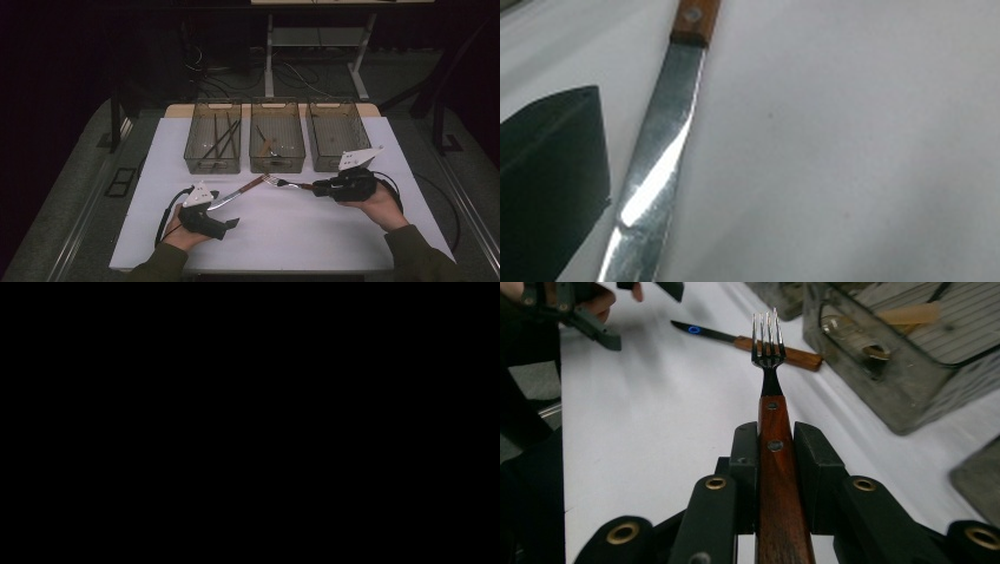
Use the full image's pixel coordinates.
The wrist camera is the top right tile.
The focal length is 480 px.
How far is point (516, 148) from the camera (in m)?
0.064
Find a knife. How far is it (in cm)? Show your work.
Position in the image: (668, 127)
Opposite edges: (647, 105), (692, 117)
Span in the image = √((692 − 647)² + (117 − 105)²) = 47 px
Actual span ≈ 1.5 cm
Distance from the camera = focal length × actual span / span in the image = 480 × 1.5 / 47 = 15.3 cm
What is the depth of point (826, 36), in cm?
18.1
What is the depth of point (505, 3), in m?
0.169
